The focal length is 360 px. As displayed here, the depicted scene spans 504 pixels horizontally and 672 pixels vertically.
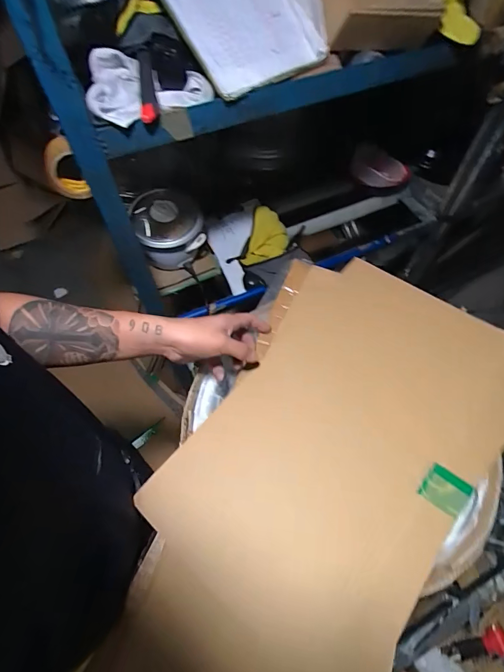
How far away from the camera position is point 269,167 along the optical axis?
4.755 ft

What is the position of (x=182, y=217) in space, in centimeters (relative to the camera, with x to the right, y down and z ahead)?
(-19.3, -33.1, 101.1)

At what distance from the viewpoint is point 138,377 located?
5.704ft

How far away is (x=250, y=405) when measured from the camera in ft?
1.934

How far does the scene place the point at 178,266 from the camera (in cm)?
110.2

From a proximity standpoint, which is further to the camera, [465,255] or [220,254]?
[465,255]

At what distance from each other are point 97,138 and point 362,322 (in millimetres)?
499

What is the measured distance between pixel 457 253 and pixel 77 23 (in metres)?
1.724

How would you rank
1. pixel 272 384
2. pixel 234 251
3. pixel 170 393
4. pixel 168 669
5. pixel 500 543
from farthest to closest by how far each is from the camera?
pixel 170 393, pixel 500 543, pixel 234 251, pixel 272 384, pixel 168 669

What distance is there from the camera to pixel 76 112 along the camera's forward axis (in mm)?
517

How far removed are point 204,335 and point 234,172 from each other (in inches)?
48.28

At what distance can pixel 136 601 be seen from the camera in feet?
1.321

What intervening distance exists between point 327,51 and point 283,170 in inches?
33.27

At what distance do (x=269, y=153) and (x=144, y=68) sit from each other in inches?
34.07

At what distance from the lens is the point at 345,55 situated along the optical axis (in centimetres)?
68.4

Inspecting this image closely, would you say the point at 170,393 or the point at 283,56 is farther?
the point at 170,393

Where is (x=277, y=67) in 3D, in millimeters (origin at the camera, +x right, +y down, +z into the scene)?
(44, -456, 617)

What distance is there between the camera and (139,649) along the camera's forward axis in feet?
1.389

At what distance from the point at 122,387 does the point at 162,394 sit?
190mm

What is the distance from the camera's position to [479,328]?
531 mm

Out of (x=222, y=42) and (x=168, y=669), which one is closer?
(x=168, y=669)

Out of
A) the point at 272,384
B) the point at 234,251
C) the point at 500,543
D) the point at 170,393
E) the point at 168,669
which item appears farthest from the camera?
the point at 170,393

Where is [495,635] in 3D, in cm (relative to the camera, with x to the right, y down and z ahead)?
(63.2, 77.7, 94.2)
